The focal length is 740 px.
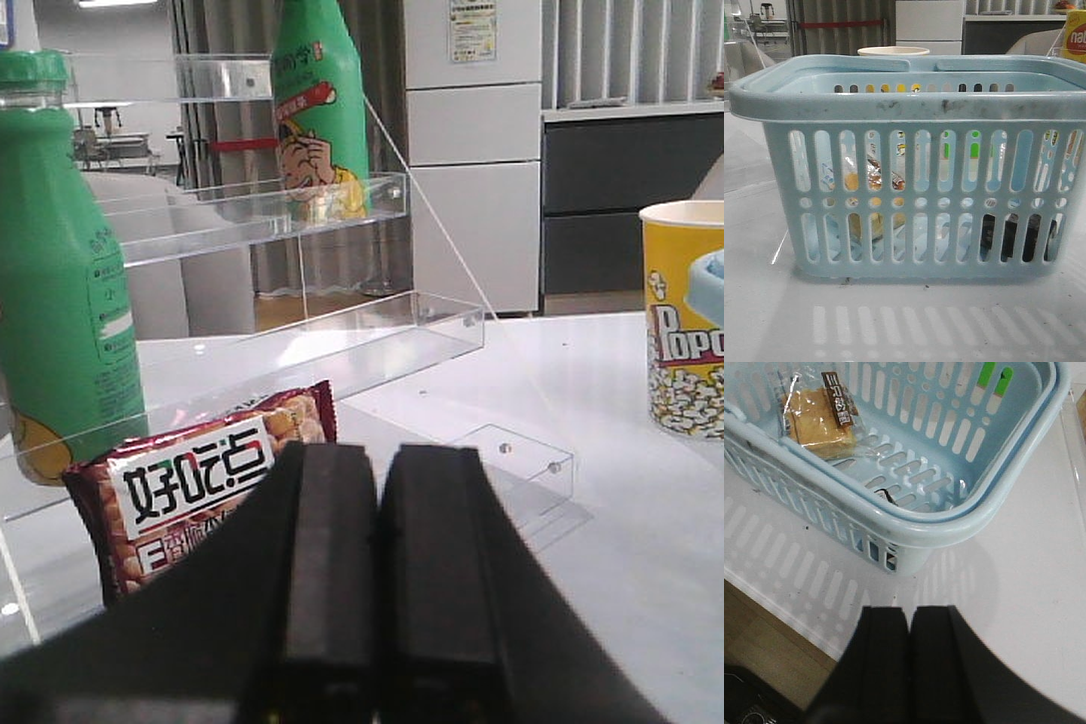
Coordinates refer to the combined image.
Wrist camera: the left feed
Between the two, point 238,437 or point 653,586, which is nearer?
point 238,437

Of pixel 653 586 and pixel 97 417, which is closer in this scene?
pixel 97 417

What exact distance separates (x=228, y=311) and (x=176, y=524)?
51.97 inches

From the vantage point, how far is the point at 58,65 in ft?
1.09

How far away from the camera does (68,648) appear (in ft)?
0.21

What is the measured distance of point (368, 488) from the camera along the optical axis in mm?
104

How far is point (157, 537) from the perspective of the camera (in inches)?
13.68

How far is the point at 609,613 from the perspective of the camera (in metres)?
0.41

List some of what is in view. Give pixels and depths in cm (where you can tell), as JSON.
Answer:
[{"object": "clear acrylic shelf", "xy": [276, 325]}, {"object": "yellow popcorn cup", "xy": [676, 287]}, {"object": "red snack bag", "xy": [193, 476], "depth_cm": 35.9}]

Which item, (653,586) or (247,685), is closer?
(247,685)

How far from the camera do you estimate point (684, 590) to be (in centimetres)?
42.4

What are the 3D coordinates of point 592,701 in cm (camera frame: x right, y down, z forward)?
(2.0, 2.9, 6.5)

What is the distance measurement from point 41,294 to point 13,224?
0.03 metres

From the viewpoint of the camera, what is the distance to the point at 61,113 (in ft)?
1.12

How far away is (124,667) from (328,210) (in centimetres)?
47.7

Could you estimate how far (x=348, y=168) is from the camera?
1.730ft

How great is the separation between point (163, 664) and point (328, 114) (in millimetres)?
490

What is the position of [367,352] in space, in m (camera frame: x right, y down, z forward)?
(0.003, -0.006, 0.474)
